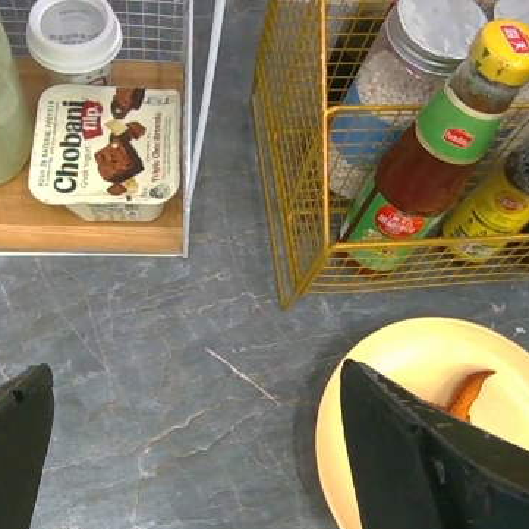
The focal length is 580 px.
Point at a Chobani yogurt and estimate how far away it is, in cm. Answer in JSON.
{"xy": [104, 164], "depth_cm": 42.4}
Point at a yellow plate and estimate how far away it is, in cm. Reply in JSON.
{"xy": [424, 355], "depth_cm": 43.6}
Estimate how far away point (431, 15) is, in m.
0.322
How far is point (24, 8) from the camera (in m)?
0.541
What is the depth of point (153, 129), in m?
0.439
